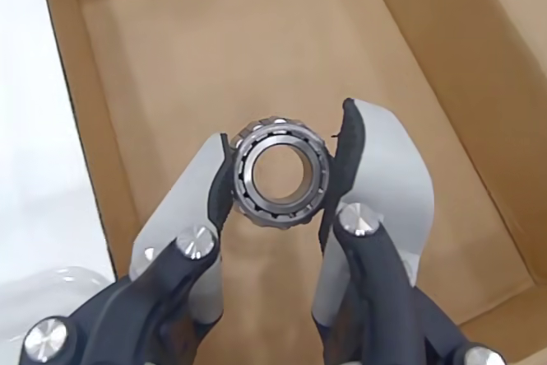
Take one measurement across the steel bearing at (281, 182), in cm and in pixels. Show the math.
True span: about 3.4 cm
Endpoints: (281, 118), (281, 227)
Apparent span = 227 - 118 = 109 px
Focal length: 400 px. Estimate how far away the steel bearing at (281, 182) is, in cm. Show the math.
Depth = focal length * true span / apparent span = 400 * 3.4 / 109 = 12.5 cm
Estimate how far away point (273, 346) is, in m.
0.20
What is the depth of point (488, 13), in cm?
19.9
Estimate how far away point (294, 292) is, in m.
0.21
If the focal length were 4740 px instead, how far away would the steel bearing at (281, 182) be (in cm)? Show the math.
Depth = focal length * true span / apparent span = 4740 * 3.4 / 109 = 147.9 cm
